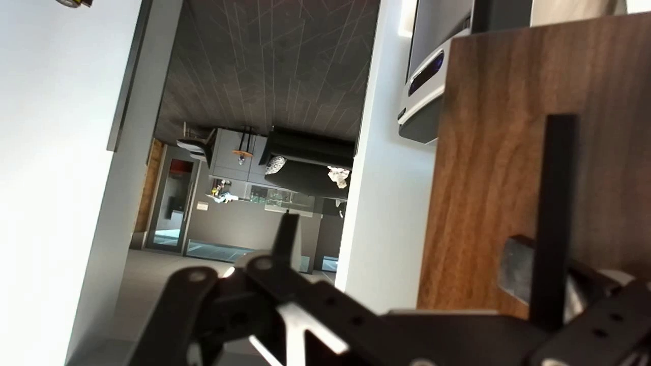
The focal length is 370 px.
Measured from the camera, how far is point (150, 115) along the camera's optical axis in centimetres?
231.5

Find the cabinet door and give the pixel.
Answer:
(488,153)

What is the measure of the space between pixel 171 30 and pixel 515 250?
2704 mm

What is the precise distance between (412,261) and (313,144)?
15.130 ft

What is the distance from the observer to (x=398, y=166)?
103.7 cm

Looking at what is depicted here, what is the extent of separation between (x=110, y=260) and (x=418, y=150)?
1877 mm

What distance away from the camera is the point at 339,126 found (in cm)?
496.6

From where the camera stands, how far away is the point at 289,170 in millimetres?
5848

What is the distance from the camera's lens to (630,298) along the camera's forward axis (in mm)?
105

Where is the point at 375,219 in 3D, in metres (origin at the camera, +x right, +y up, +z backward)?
(0.127, -0.094, -1.014)

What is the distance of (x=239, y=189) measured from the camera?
676.6 cm

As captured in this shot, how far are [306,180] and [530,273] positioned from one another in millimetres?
5713

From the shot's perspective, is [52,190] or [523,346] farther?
[52,190]

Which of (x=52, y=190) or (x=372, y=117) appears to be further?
(x=52, y=190)

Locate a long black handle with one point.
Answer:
[556, 203]

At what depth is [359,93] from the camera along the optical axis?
389.2 centimetres

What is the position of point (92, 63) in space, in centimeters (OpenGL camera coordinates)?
(-119.9, 61.7, -190.2)

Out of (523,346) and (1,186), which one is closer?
(523,346)

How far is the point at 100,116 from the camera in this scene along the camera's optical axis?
189.3 centimetres
